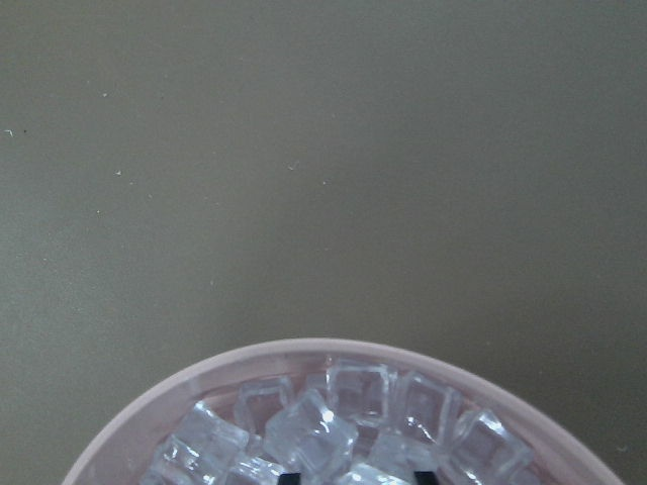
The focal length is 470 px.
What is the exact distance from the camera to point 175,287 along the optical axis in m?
0.25

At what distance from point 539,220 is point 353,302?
9.5 centimetres

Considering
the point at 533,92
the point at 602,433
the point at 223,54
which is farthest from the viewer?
the point at 223,54

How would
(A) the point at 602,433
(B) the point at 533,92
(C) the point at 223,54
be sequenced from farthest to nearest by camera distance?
(C) the point at 223,54 → (B) the point at 533,92 → (A) the point at 602,433

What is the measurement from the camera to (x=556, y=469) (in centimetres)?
17.1

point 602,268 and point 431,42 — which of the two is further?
point 431,42

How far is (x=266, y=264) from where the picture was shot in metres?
0.24

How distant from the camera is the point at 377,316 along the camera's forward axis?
229 mm

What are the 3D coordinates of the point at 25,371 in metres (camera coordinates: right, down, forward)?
(-0.171, 0.072, 0.269)

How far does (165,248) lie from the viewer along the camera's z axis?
0.26 metres

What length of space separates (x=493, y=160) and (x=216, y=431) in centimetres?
17.1

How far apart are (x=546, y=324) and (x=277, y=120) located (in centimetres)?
16.7

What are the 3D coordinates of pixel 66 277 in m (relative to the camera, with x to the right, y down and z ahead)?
(-0.148, 0.018, 0.270)

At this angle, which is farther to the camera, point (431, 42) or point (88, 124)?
point (88, 124)

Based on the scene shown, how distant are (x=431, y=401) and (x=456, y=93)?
0.15 metres

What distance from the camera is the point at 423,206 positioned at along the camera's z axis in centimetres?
23.0

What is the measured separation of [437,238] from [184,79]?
0.550ft

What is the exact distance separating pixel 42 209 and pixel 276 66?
162 mm

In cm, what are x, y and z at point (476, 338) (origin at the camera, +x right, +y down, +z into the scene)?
(7.1, 4.3, 21.8)

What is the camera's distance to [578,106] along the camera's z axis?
0.22 m

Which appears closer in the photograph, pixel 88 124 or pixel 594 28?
pixel 594 28

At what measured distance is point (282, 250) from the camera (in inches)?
9.58

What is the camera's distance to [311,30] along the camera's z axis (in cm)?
25.4
